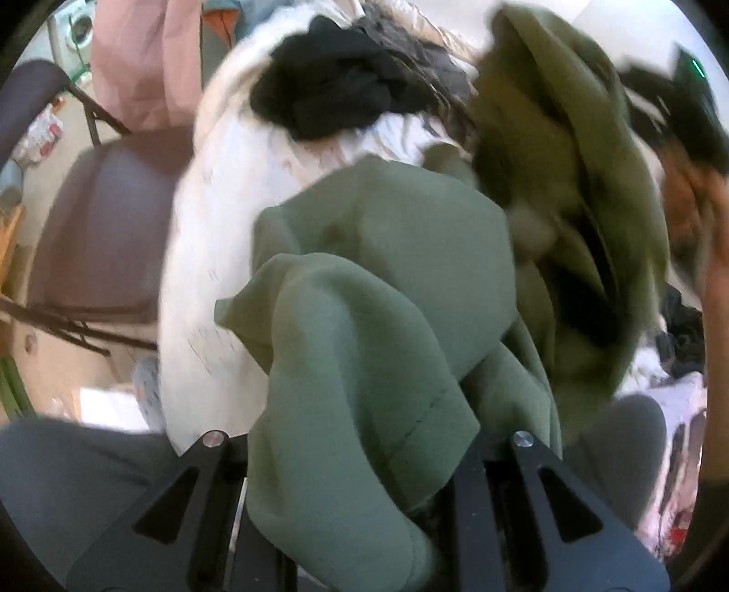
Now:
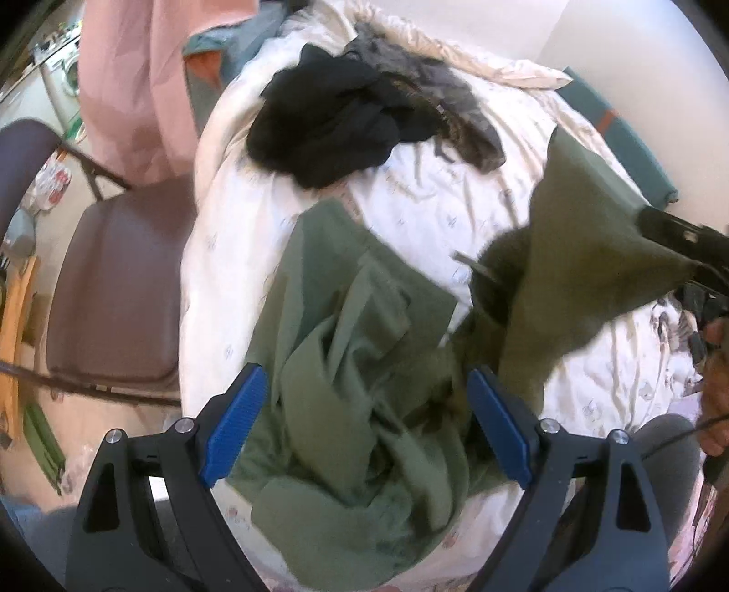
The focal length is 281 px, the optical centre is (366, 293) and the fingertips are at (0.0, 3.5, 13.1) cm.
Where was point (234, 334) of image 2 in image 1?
[221, 259]
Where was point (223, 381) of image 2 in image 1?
[205, 304]
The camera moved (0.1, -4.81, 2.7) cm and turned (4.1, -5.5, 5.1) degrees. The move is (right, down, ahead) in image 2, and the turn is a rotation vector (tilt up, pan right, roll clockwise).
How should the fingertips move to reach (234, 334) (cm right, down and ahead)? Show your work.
In image 1: (221, 259)
Lens distortion: too large to triangulate
Estimated depth ≈ 27.0 cm
Right of the camera ≈ -13.8 cm
Down from the camera ≈ 4.4 cm
From the fingertips = (right, down, depth) - fingertips = (-13.8, 4.4, 27.0) - (0.0, 3.5, 13.1) = (-13.8, 0.9, 13.9) cm
Between the fingers? no
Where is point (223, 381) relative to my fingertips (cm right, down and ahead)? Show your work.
In image 1: (205, 304)
Lens distortion: too large to triangulate
Estimated depth ≈ 24.9 cm
Right of the camera ≈ -14.5 cm
Down from the camera ≈ 9.0 cm
From the fingertips = (right, down, depth) - fingertips = (-14.5, 9.0, 24.9) - (0.0, 3.5, 13.1) = (-14.5, 5.5, 11.8) cm
Between the fingers? no
